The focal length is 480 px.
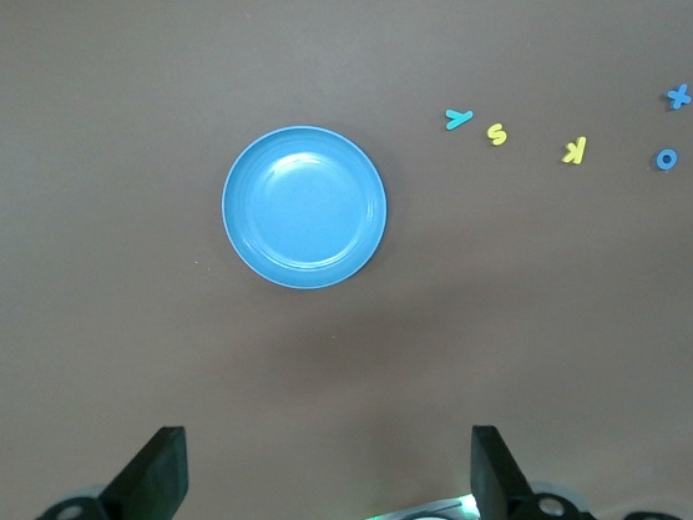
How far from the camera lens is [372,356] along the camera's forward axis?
2.143 ft

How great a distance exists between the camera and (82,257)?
62.3 cm

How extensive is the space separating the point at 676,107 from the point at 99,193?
0.722 meters

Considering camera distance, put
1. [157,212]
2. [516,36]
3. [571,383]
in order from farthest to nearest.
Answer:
[571,383], [157,212], [516,36]

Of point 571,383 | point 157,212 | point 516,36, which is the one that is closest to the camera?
point 516,36

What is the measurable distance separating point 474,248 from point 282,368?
0.988 ft

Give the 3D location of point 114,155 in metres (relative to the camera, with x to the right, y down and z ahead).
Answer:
(-0.283, -0.128, 0.594)

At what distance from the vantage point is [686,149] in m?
0.590

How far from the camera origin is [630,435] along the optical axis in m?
0.681

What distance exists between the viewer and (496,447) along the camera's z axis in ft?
0.431

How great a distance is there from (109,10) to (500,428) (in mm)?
730

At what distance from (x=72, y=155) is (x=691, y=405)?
895 millimetres

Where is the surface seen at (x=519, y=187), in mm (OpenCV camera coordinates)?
(218, -91, 601)

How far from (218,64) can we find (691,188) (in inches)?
24.04

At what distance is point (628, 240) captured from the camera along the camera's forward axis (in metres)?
0.616

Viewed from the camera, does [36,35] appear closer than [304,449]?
Yes

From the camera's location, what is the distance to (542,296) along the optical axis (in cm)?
63.4

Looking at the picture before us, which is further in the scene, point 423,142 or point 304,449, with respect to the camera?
point 304,449

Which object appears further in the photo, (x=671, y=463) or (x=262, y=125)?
(x=671, y=463)

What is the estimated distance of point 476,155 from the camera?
0.592 meters

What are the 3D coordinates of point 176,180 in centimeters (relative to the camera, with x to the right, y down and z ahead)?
(-21.0, -9.9, 60.0)

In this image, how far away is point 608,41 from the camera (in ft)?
1.841

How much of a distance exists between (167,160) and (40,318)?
274 millimetres
